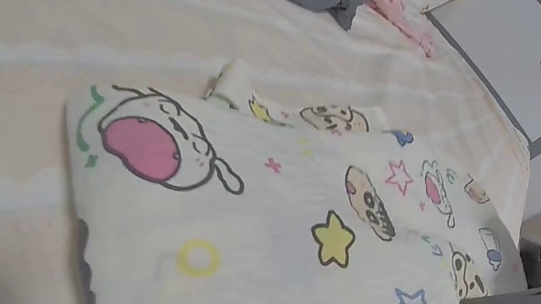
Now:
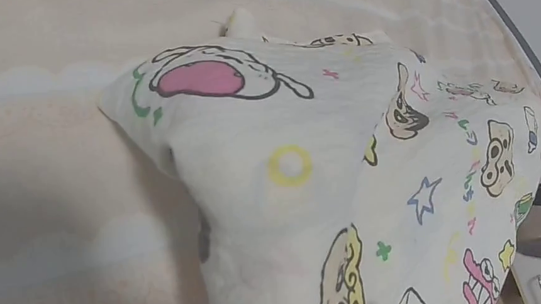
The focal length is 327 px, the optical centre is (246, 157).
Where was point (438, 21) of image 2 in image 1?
[451, 94]
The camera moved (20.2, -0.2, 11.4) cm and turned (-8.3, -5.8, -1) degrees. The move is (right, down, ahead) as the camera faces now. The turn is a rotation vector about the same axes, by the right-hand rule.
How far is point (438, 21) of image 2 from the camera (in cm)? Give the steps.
Same point in image 1: (451, 94)
Lens distortion: too large to triangulate
Estimated depth ≈ 42.0 cm
